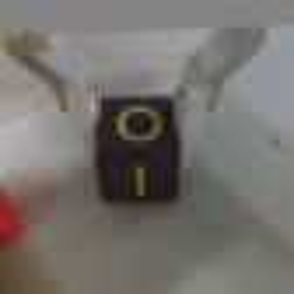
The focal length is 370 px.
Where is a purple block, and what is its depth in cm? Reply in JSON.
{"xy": [138, 155], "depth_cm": 15.6}
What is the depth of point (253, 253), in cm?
16.0
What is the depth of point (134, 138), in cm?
15.9
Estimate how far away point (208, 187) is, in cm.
18.1
